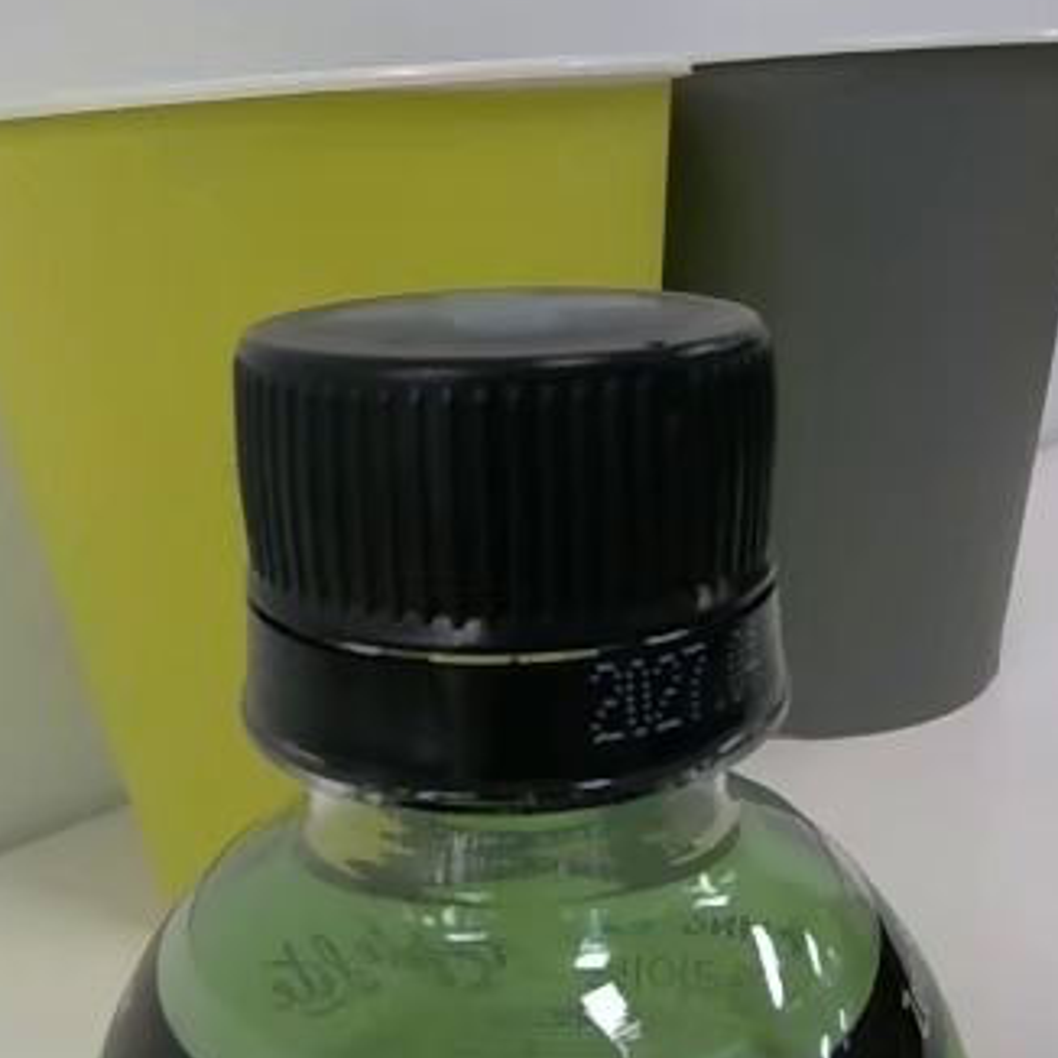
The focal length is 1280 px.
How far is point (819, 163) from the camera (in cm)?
38.5
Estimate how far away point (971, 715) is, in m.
0.48
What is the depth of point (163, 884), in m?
0.39
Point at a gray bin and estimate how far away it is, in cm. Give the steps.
Pixel: (913, 261)
Edges: (856, 731), (892, 50)
Apparent size = √((892 − 856)² + (731 − 50)²) = 682 px
Physical size ≈ 22.9 cm
Distance = focal length × physical size ÷ apparent size = 1280 × 22.9 ÷ 682 = 43.0 cm
